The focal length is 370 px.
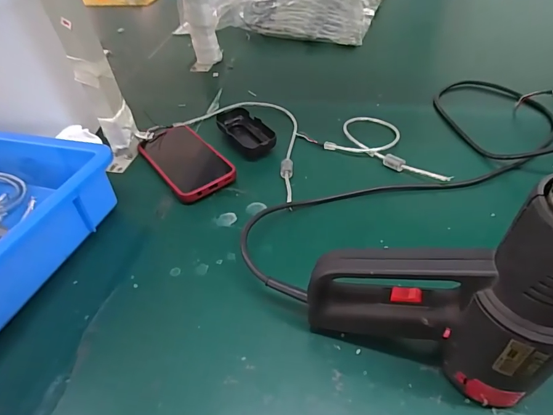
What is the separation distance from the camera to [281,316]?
1.168 feet

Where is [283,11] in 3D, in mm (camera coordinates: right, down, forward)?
(15, -427, 814)

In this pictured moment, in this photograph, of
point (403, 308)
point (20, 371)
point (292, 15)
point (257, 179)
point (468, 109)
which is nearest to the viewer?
point (403, 308)

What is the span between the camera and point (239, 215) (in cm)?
45.4

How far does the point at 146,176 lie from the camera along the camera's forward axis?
52.3 centimetres

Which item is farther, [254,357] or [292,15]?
[292,15]

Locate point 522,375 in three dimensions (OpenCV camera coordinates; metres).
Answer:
(0.160, 0.109, 0.243)

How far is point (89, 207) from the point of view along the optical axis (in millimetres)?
416

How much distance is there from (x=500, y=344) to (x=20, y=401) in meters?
0.374

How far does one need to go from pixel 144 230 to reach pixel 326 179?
237mm

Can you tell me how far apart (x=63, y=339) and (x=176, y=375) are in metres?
0.117

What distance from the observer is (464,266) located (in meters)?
0.243

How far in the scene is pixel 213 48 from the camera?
2.437 feet

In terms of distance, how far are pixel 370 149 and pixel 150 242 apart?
0.306 m

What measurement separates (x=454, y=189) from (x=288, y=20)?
1.832 ft

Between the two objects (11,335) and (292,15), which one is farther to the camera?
(292,15)

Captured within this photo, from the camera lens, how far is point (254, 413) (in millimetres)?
296

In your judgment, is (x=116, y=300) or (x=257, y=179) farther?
(x=257, y=179)

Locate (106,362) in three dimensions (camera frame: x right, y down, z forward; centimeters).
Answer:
(-15.0, 13.8, 33.2)

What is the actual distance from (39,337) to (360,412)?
29.5cm

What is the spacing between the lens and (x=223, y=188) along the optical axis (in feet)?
1.597

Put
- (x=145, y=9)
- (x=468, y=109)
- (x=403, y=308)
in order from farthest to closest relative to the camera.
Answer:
(x=145, y=9)
(x=468, y=109)
(x=403, y=308)

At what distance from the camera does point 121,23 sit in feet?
3.103
